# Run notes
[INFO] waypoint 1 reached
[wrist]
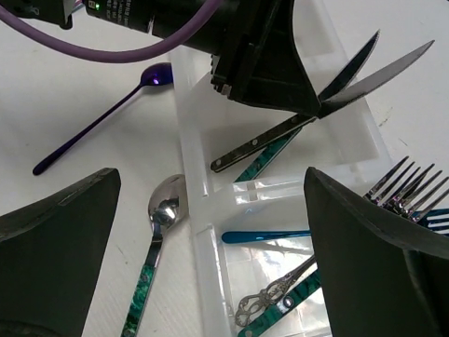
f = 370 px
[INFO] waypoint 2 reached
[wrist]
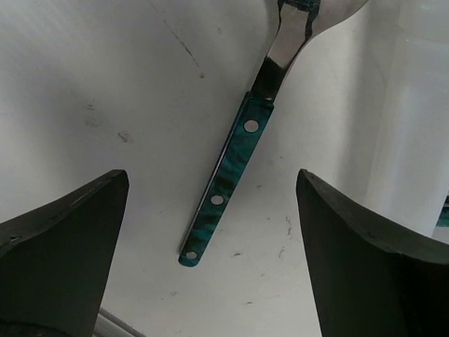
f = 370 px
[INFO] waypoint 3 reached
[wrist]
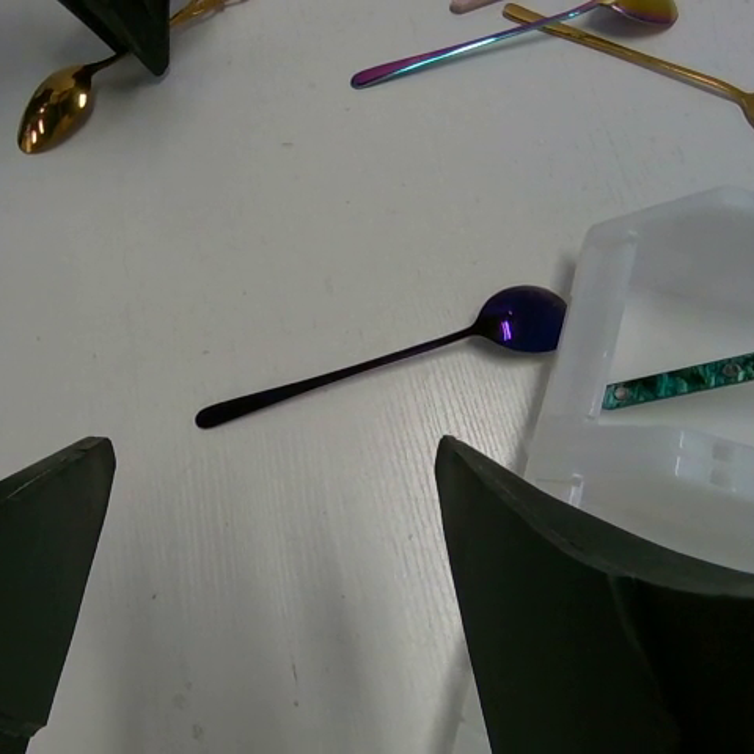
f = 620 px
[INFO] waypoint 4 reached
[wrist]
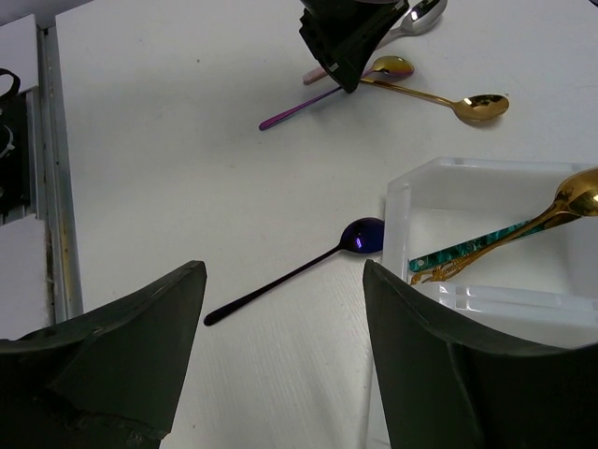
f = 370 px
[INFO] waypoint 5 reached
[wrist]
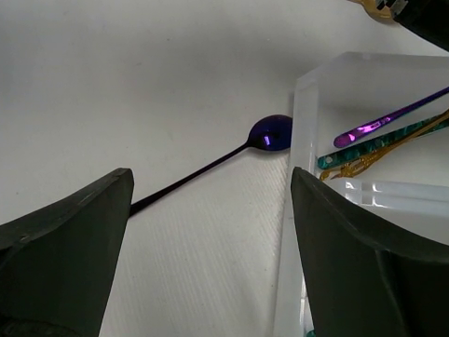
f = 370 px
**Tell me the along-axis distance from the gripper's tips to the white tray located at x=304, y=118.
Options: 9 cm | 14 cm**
14 cm

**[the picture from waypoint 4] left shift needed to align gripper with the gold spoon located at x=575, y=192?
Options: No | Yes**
No

